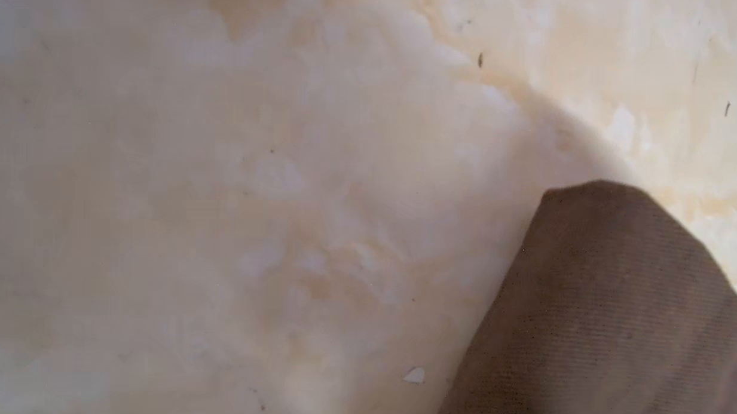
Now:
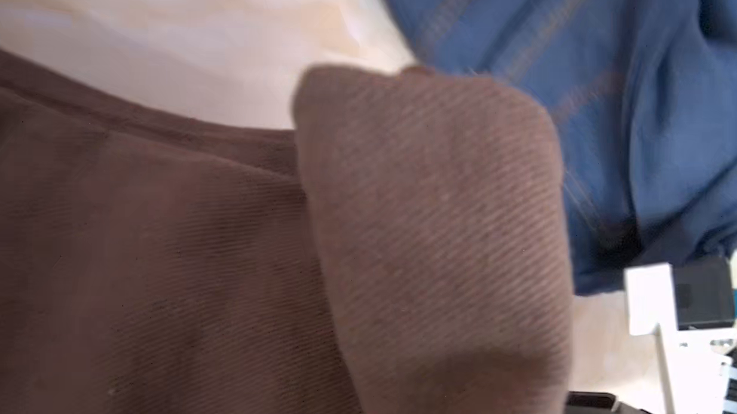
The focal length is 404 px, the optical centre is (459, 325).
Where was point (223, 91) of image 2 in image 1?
out of view
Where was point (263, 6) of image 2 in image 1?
out of view
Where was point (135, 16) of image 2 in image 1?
out of view
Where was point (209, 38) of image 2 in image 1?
out of view
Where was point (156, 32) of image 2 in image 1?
out of view
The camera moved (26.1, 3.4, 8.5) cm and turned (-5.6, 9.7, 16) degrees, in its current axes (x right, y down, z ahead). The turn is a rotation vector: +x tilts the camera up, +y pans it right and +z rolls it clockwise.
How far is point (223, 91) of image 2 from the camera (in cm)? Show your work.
In image 1: out of view, so can't triangulate
Depth by eye ≈ 17.7 cm
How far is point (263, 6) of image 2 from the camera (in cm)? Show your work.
In image 1: out of view, so can't triangulate
Depth by eye ≈ 18.5 cm
